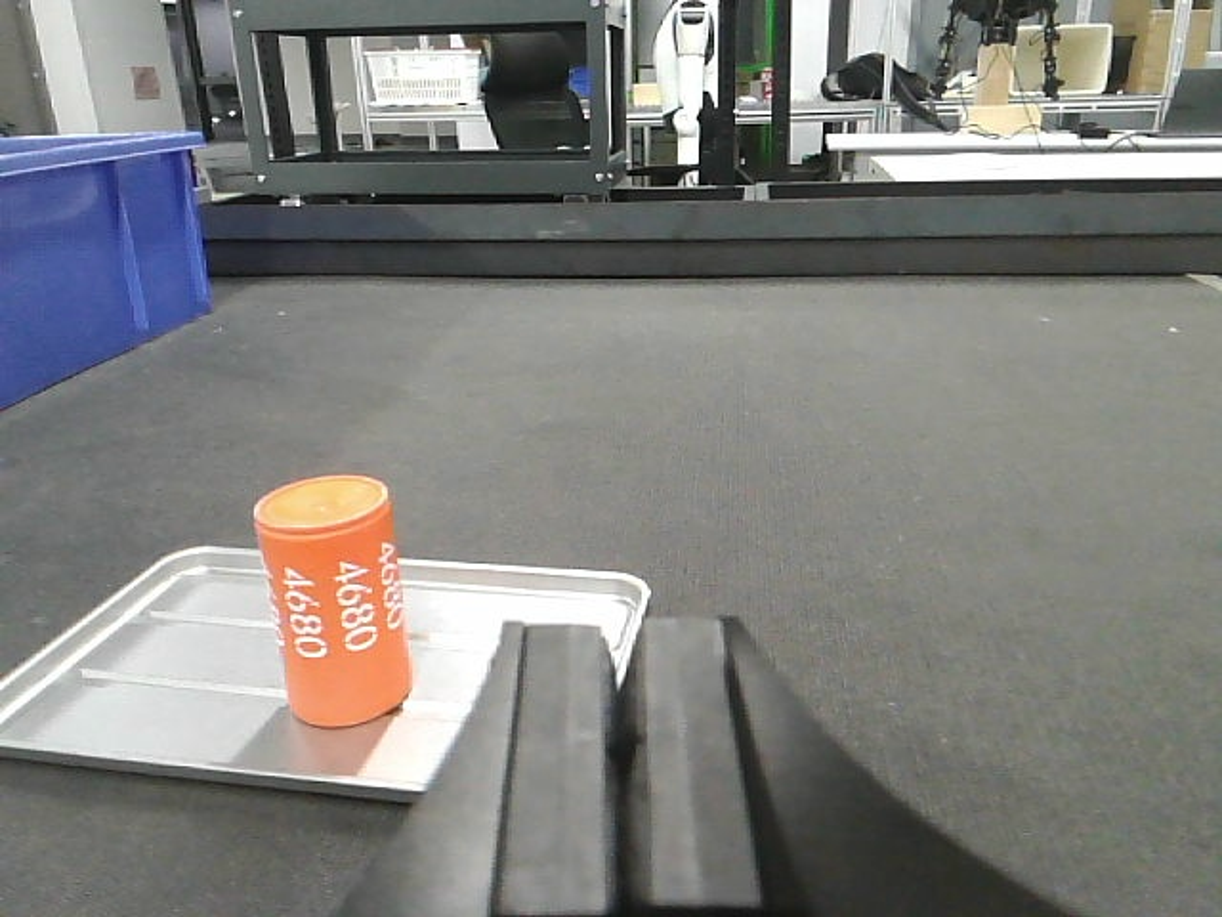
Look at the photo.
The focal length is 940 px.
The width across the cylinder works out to 4 centimeters.
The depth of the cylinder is 32 centimeters.
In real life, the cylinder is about 9 centimeters long.
